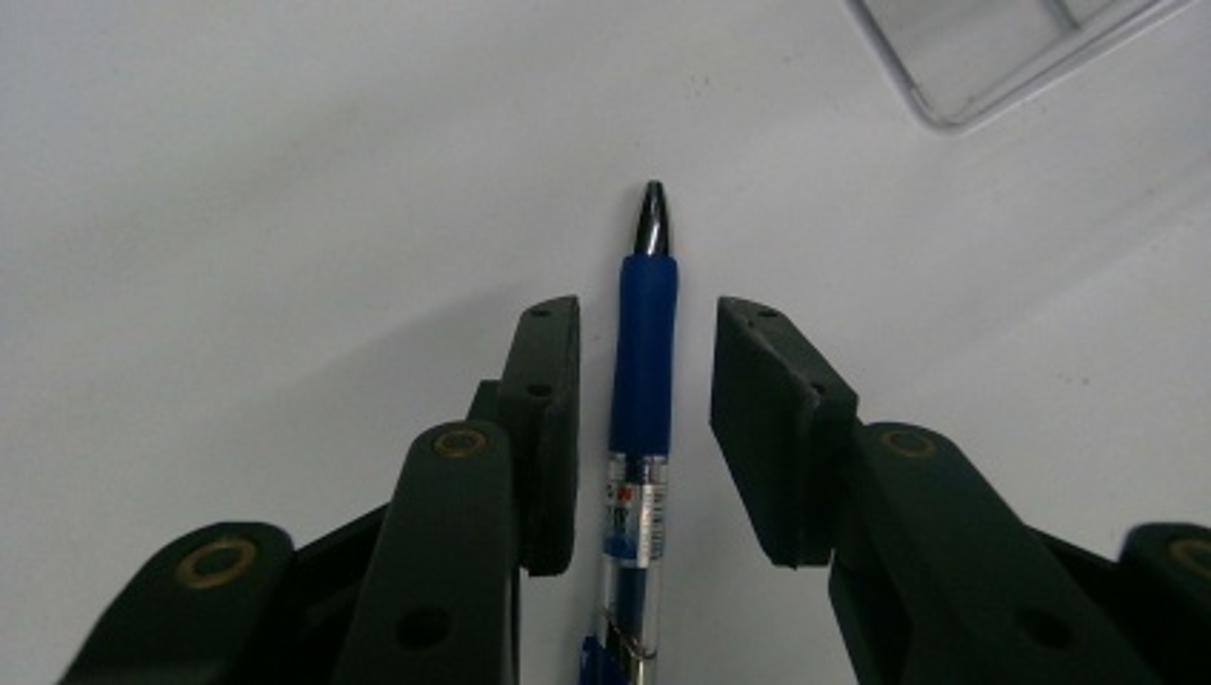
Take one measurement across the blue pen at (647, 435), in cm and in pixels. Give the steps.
Real size ≈ 1.1 cm
Opposite edges: (611, 432), (668, 438)
Apparent size = sqrt((668 - 611)^2 + (438 - 432)^2) = 57 px
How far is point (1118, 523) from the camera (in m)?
0.131
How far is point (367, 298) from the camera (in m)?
0.123
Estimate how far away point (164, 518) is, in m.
0.116
